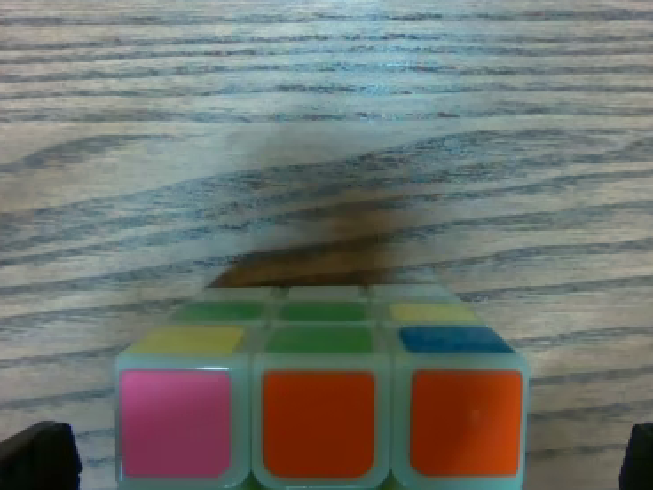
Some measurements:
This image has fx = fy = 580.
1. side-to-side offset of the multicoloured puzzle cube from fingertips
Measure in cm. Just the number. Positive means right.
-0.2
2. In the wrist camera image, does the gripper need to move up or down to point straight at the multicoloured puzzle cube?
up
